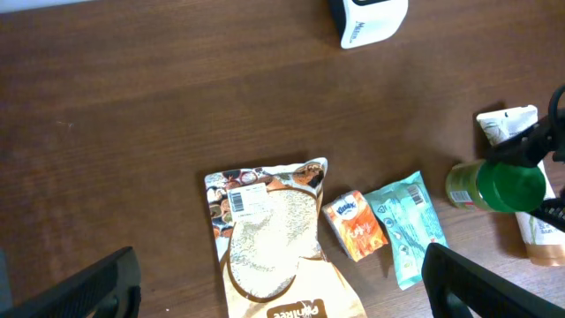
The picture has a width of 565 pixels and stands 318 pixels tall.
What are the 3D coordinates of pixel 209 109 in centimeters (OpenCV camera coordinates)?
(-9.8, -6.7, 38.4)

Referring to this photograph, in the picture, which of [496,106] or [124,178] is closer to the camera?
[124,178]

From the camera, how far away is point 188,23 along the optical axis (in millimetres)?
402

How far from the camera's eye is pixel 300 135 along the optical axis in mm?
391

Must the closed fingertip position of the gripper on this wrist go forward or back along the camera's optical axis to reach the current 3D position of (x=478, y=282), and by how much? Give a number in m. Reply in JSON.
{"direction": "back", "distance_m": 0.025}

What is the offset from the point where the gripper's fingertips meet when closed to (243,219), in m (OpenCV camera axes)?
(-0.048, 0.040, 0.259)

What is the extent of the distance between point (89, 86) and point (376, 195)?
1.320 feet

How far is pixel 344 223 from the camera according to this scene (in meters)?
0.346

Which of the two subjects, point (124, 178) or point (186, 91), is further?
point (186, 91)

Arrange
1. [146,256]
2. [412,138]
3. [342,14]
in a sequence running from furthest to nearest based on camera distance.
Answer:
[412,138] > [342,14] > [146,256]

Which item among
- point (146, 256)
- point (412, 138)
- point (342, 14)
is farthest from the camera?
point (412, 138)

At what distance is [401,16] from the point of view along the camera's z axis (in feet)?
1.251

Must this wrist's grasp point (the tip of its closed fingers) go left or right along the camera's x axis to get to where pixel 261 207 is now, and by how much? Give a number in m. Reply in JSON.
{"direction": "left", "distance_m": 0.025}

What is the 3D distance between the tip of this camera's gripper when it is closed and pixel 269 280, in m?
0.271

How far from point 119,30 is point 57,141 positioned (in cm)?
16.9

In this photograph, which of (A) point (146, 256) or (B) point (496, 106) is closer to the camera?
(A) point (146, 256)

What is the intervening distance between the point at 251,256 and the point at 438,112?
33.2 cm

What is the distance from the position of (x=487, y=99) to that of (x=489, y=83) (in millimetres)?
27

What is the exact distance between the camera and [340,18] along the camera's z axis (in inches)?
15.41

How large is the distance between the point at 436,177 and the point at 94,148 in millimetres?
458

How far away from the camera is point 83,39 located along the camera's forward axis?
38.3 cm

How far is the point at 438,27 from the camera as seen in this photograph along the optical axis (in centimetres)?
44.3

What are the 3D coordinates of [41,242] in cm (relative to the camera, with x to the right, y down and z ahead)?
(-28.6, 9.8, 33.6)

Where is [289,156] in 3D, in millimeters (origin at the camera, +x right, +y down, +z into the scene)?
(8, -4, 384)

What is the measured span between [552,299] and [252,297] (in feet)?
1.340

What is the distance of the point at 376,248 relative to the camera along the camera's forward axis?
34.8 centimetres

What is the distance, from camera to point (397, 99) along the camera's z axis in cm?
41.4
